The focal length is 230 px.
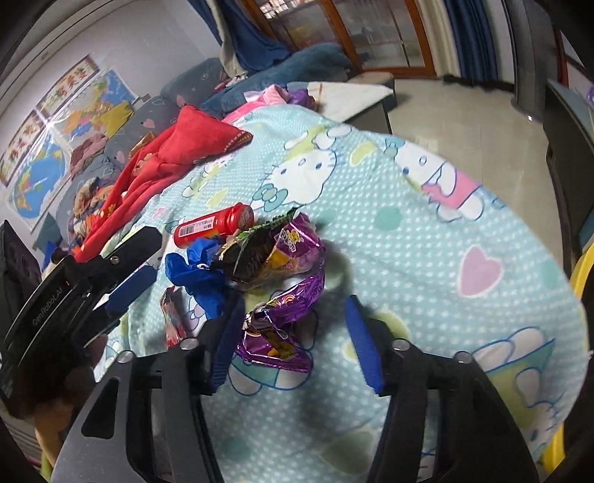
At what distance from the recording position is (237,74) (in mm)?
1830

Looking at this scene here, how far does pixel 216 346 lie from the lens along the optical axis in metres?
0.08

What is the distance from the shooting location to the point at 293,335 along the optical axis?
5.12 inches

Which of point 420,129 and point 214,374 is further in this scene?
point 420,129

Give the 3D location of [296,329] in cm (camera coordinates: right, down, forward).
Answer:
(0.1, 5.3, 13.4)

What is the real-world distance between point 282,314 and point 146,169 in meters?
0.47

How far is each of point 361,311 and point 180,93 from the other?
2968mm

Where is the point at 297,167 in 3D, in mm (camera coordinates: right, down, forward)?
(3, -80, 230)

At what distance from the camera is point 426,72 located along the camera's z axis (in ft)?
4.28

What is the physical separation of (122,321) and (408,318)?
0.30m

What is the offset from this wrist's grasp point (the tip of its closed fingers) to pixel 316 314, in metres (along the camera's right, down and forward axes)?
(0.012, 0.007, 0.005)

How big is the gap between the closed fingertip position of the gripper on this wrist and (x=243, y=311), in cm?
3.2

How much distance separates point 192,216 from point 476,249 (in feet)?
1.00

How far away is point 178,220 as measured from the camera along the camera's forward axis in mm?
297

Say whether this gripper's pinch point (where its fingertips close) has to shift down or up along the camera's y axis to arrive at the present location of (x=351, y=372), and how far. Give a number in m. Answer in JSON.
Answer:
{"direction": "down", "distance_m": 0.033}

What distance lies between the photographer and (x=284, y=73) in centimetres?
126.6

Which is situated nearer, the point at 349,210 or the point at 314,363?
the point at 314,363

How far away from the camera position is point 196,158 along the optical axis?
1.222 feet

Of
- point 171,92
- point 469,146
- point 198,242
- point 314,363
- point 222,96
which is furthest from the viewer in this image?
point 171,92

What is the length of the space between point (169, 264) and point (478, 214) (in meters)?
0.23

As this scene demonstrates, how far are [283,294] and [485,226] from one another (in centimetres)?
13.6

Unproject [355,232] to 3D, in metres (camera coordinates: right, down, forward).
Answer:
(0.042, -0.008, 0.158)

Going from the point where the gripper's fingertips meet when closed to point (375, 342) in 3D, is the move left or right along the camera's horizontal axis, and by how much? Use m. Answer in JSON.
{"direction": "right", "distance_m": 0.029}

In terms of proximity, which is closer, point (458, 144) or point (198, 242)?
point (198, 242)

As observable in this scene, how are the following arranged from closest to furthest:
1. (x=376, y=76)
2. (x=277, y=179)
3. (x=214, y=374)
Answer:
(x=214, y=374) → (x=277, y=179) → (x=376, y=76)

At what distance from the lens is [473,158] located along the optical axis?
77.7 centimetres

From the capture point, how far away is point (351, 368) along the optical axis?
0.11m
